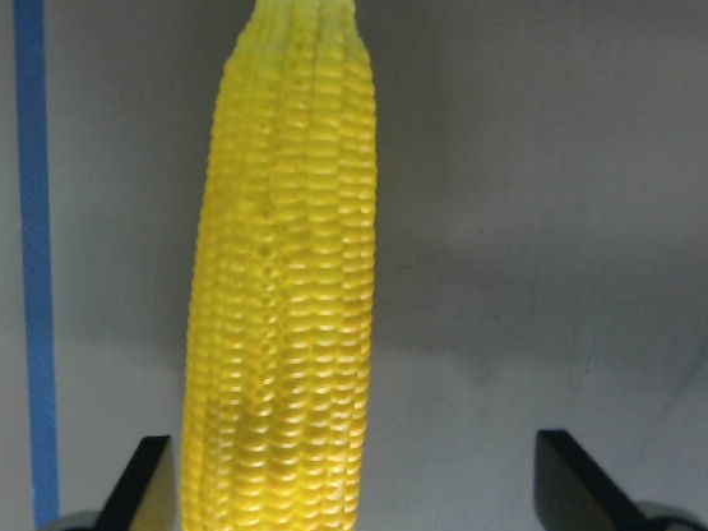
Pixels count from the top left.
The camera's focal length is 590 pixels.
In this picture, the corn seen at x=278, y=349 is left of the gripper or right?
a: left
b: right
a
